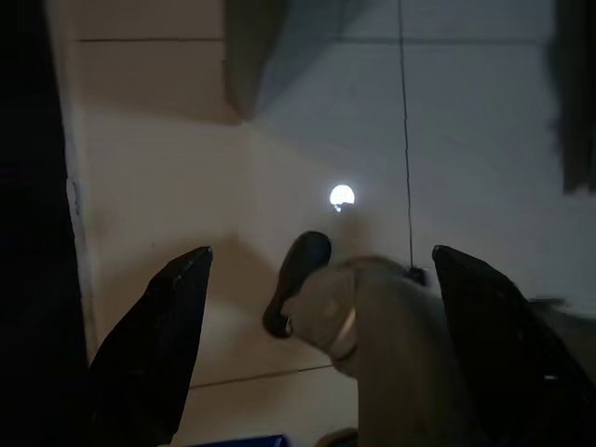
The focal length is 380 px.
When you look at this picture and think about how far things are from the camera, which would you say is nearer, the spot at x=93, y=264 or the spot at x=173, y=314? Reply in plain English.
Out of the spot at x=93, y=264 and the spot at x=173, y=314, closest to the camera is the spot at x=173, y=314.
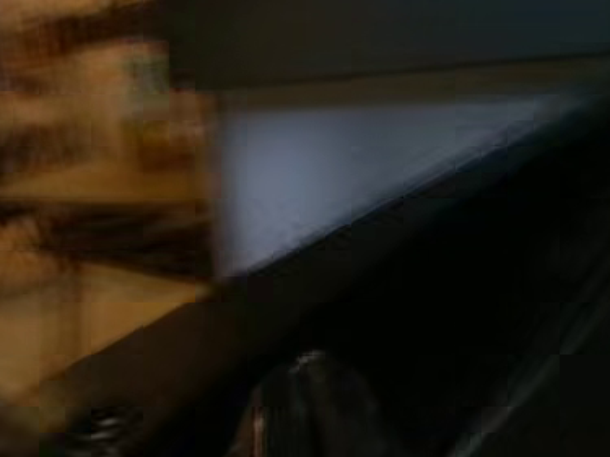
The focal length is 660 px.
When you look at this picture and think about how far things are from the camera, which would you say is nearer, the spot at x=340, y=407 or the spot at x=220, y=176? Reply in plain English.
Out of the spot at x=340, y=407 and the spot at x=220, y=176, closest to the camera is the spot at x=340, y=407.
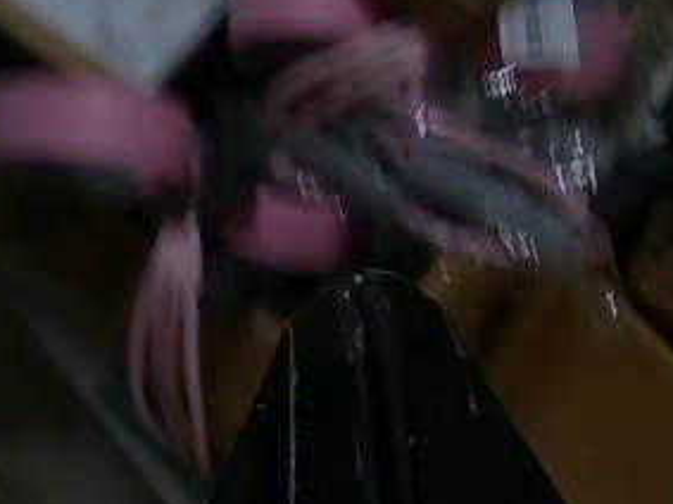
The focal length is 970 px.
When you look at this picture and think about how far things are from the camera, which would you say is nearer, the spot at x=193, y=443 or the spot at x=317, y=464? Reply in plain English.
Out of the spot at x=193, y=443 and the spot at x=317, y=464, closest to the camera is the spot at x=317, y=464.
